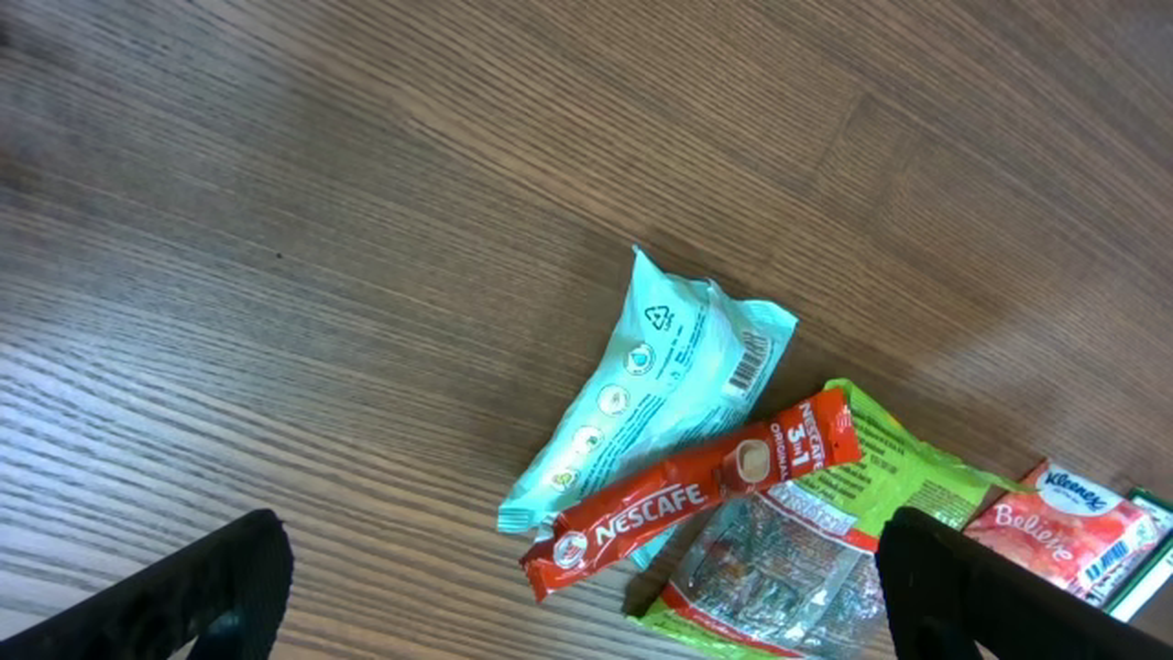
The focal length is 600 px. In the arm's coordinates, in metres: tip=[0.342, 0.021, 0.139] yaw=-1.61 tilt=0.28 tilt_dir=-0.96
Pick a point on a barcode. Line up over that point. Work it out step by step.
Barcode: at (756, 341)
Going straight down, the gripper lands at: (498, 310)
Gap right in the picture ~ 0.101 m
Gap up in the picture ~ -0.012 m
Picture right, in the arm's axes = (cos(yaw), sin(yaw)) = (cos(-1.61), sin(-1.61)) = (-0.039, -0.999)
Picture up, in the arm's axes = (-sin(yaw), cos(yaw)) = (0.999, -0.039)
Move = gap right * picture right + gap up * picture up = 0.101 * (-0.039, -0.999) + (-0.012) * (0.999, -0.039) = (-0.016, -0.100) m
New position = tip + move = (0.342, 0.021) + (-0.016, -0.100) = (0.326, -0.079) m
Length of the move = sqrt((-0.016)**2 + (-0.100)**2) = 0.101 m
Already lined up (within 0.02 m)? 0.101 >= 0.02, so no
